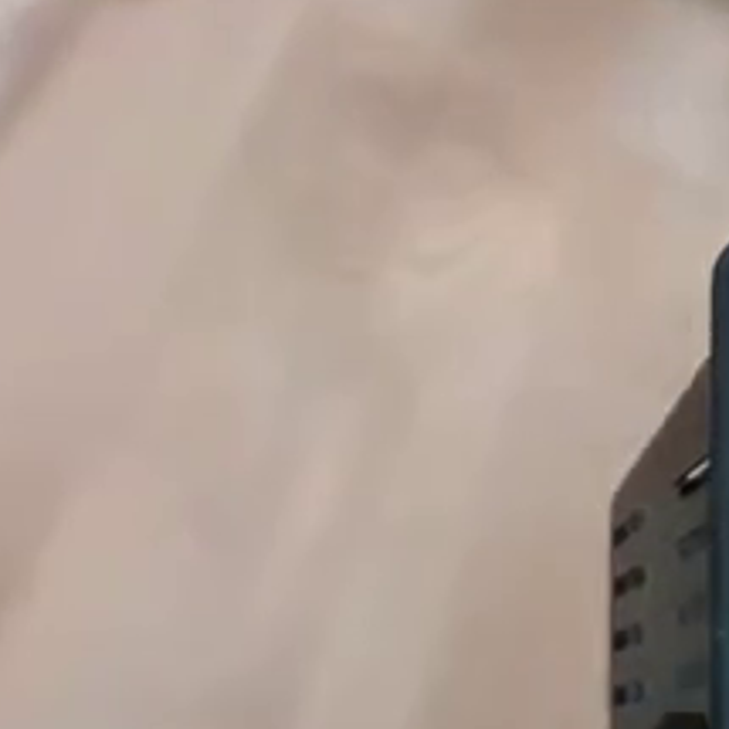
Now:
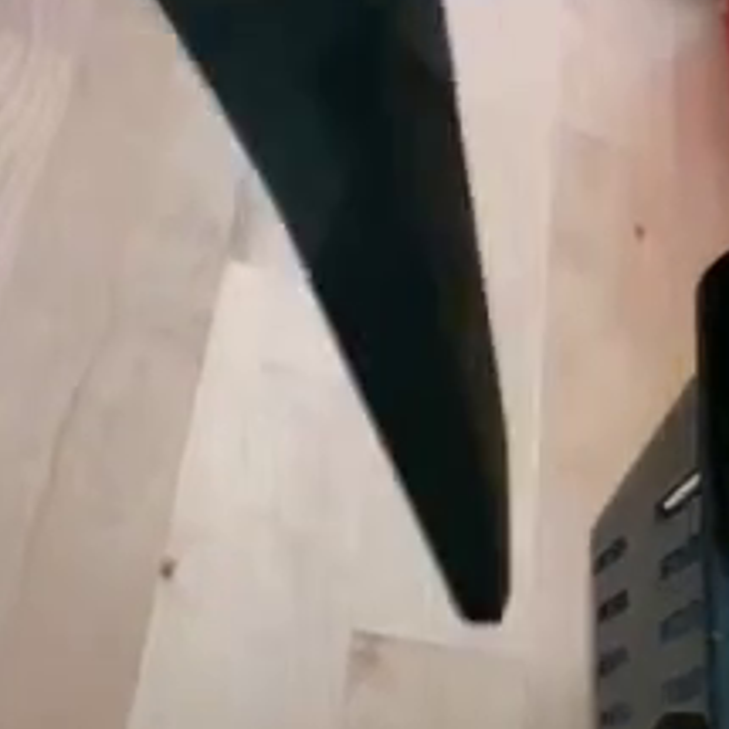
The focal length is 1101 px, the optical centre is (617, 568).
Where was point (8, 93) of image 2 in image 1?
[515, 237]
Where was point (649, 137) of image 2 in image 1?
out of view
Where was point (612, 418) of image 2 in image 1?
out of view
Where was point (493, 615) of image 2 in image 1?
moved
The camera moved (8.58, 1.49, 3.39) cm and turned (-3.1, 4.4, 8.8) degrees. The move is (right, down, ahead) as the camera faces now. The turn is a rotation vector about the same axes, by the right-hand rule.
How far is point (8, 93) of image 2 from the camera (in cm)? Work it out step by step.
Same point in image 1: (515, 237)
Lens distortion: too large to triangulate
Depth by eye ≈ 27.7 cm
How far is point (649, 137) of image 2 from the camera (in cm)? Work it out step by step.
Same point in image 1: out of view, so can't triangulate
Depth by eye ≈ 38.6 cm
